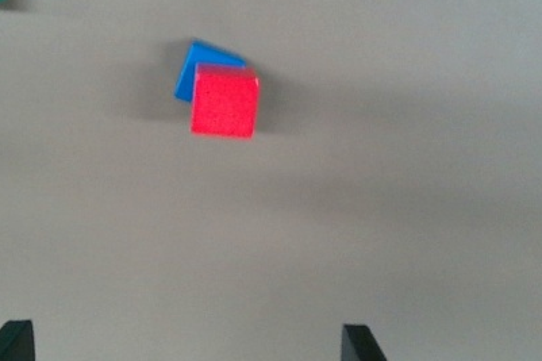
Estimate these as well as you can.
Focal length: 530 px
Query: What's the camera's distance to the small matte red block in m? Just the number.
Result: 0.394
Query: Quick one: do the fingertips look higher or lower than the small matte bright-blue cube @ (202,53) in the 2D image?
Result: lower
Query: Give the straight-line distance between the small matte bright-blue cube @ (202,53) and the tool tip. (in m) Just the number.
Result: 0.316
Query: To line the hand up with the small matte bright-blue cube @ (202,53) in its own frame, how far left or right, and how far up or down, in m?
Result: 0.008 to the left, 0.106 up
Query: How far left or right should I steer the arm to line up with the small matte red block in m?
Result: 0.012 to the right
